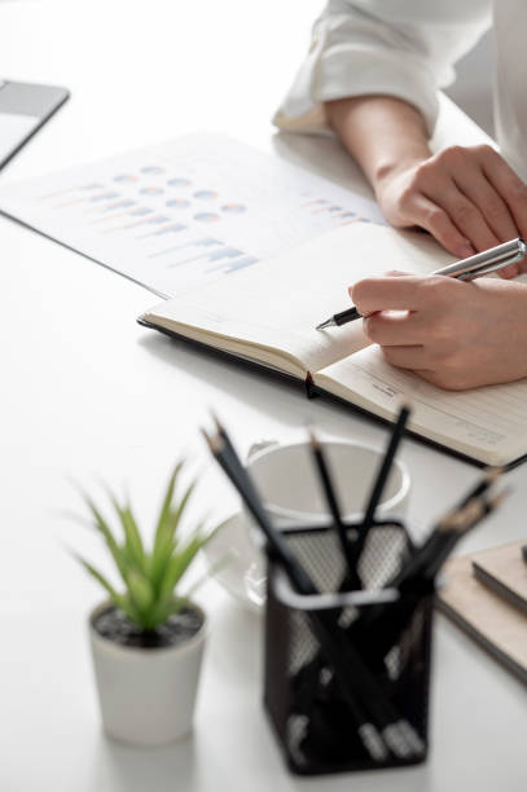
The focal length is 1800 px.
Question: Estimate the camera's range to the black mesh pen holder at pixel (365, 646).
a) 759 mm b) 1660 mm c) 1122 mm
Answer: a)

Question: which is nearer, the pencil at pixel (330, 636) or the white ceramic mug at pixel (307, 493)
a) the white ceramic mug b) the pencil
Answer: b)

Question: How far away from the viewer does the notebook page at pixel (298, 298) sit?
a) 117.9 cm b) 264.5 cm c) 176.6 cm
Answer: a)

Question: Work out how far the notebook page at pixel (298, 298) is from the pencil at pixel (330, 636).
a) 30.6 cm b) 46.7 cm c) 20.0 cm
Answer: b)

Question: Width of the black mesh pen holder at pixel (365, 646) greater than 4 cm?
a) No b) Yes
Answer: b)

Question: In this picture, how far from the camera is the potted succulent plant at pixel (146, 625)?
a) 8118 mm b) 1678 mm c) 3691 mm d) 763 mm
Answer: d)

